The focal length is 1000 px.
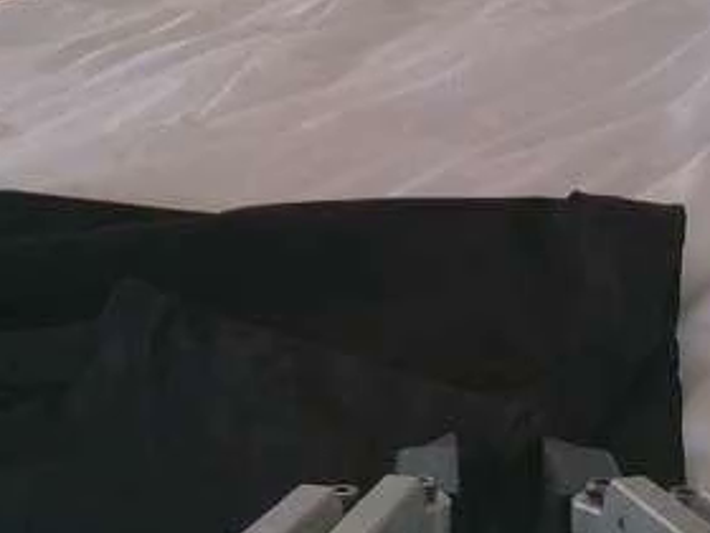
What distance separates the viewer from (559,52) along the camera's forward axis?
0.765m

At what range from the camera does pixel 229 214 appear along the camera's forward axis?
17.66 inches

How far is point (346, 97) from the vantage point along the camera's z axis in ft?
2.342

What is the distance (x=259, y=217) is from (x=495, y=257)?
106 millimetres

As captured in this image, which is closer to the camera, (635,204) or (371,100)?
(635,204)

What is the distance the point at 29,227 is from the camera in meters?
0.502

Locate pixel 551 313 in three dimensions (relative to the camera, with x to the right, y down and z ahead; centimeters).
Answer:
(7.7, 1.8, 38.2)

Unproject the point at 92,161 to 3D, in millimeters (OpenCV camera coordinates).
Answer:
(-159, -65, 626)

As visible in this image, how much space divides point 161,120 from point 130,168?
0.121 m

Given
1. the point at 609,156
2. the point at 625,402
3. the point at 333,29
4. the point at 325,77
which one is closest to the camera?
the point at 625,402

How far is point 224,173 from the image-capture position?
1.949 ft

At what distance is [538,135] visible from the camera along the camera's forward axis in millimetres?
610

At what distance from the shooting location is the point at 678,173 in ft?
1.740

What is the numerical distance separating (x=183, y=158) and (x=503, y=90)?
232 millimetres

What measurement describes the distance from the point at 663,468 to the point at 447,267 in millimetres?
140

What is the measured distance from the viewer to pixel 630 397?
0.338 metres

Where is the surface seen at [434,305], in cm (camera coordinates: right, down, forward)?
(3.3, 1.6, 40.3)

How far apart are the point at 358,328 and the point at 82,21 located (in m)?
0.831

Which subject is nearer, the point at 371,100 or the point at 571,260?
the point at 571,260

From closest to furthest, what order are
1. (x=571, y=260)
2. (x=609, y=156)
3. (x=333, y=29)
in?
(x=571, y=260) < (x=609, y=156) < (x=333, y=29)

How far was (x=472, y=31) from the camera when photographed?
2.808ft

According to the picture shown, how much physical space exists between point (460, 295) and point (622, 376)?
0.283 feet
